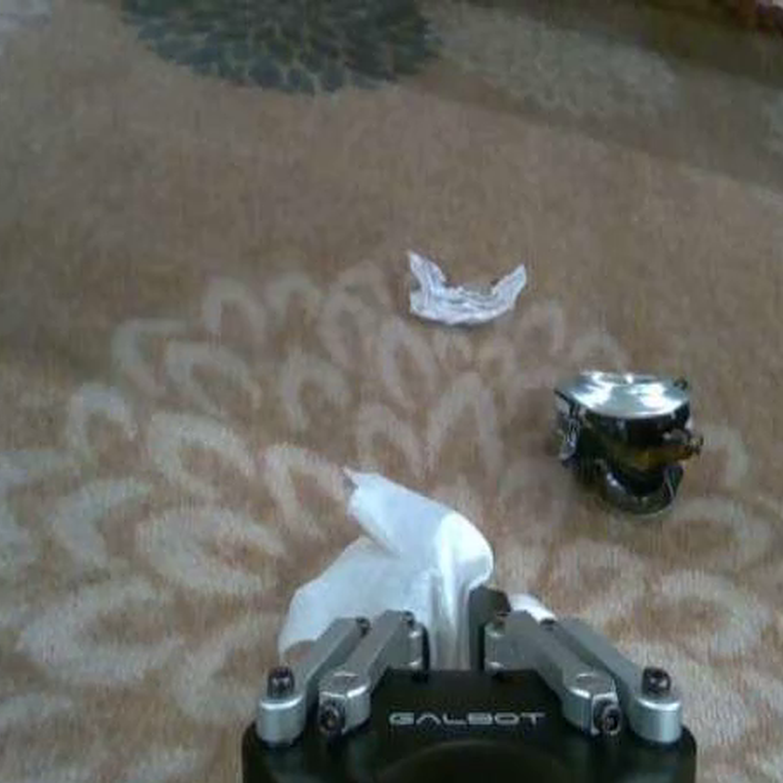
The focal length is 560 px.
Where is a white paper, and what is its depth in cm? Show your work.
Position in the image: (438, 302)
Endpoints: (417, 286), (516, 299)
Size in the image = √((516 − 417)² + (299 − 286)²) = 100 px
Actual size ≈ 6.6 cm
Depth = focal length × actual size / size in the image = 560 × 6.6 / 100 = 37.0 cm
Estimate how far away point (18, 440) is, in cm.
26.8
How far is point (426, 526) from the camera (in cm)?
20.7
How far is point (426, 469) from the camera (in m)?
0.295
